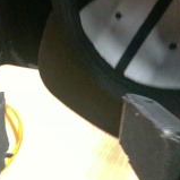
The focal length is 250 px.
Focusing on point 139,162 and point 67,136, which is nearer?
point 139,162

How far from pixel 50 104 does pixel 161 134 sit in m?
0.49

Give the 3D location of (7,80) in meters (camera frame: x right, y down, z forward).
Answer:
(-0.226, -0.026, 0.650)

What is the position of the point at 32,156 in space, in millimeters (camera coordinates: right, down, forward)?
(-100, 117, 414)

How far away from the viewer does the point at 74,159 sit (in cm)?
41.4

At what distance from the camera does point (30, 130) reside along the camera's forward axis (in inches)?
18.62

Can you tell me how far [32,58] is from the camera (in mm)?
1761

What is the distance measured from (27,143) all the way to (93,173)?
0.14m

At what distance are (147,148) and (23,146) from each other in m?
0.38

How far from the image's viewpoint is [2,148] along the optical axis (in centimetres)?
9.1

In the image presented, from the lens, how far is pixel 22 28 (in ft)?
5.35

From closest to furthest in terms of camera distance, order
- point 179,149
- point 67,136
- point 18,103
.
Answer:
point 179,149
point 67,136
point 18,103

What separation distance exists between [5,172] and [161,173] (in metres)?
0.36

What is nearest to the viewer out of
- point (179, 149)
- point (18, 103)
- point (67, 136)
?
point (179, 149)

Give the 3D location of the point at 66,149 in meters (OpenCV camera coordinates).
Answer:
(-0.043, 0.107, 0.433)

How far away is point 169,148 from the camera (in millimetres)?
77

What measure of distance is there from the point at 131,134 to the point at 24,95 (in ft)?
1.69

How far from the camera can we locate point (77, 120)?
50.7 cm

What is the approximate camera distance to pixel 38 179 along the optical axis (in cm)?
37.4

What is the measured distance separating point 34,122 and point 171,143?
17.44 inches

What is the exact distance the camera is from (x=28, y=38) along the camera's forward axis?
5.460ft

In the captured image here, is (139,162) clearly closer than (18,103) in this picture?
Yes

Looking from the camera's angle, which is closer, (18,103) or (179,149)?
(179,149)
